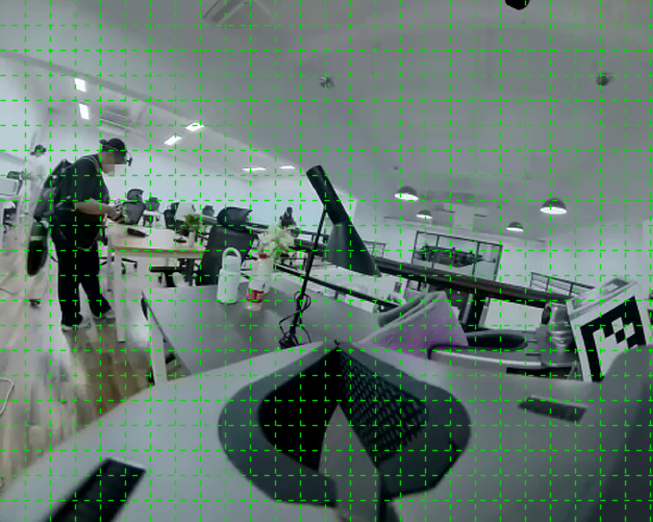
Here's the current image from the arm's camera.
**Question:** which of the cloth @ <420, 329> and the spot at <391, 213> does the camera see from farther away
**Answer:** the spot at <391, 213>

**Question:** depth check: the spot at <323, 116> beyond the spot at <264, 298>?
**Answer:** yes

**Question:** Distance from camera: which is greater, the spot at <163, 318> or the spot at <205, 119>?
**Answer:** the spot at <205, 119>

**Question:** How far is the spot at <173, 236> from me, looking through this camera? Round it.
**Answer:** 182 cm

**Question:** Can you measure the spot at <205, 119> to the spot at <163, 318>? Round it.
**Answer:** 245 cm

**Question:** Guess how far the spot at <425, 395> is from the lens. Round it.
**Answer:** 6 cm

